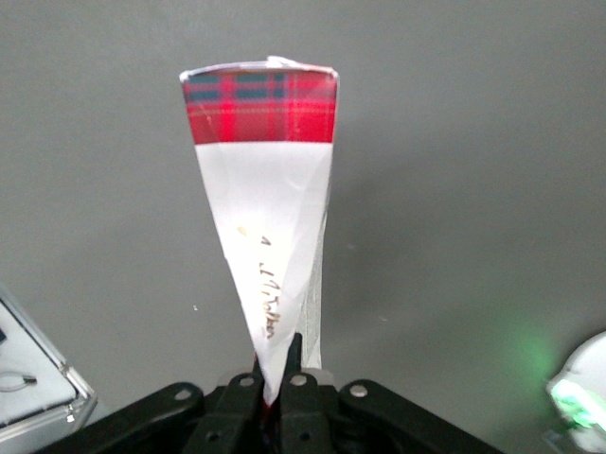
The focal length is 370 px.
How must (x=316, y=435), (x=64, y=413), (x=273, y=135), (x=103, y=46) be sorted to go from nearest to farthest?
(x=316, y=435) < (x=273, y=135) < (x=103, y=46) < (x=64, y=413)

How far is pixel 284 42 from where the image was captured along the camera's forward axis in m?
0.35

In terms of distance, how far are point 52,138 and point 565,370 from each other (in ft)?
2.32

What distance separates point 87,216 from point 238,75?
370mm

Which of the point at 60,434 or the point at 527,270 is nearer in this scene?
the point at 527,270

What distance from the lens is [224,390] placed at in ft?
0.37

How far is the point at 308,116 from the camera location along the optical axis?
107 millimetres

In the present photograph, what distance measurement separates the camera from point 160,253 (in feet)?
1.38

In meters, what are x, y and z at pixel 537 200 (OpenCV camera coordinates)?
(0.271, -0.037, 0.427)

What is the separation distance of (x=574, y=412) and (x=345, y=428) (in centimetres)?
59.2

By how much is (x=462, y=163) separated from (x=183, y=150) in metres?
0.30

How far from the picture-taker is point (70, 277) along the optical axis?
1.395ft

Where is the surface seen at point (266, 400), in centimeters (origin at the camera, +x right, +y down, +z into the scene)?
(-1.2, 5.3, 11.5)

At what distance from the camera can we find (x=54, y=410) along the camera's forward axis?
49.5 cm

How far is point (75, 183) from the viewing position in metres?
0.39

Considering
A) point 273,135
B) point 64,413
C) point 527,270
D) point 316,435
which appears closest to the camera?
point 316,435

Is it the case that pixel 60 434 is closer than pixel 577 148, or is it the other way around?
pixel 577 148

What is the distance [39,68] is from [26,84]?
0.070 ft

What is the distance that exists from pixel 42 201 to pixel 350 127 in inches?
13.36

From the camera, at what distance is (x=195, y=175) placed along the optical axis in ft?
1.29

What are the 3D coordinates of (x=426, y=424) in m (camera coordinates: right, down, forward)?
(0.031, 0.050, 0.094)

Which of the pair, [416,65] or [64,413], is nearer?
[416,65]

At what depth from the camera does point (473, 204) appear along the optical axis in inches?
16.72
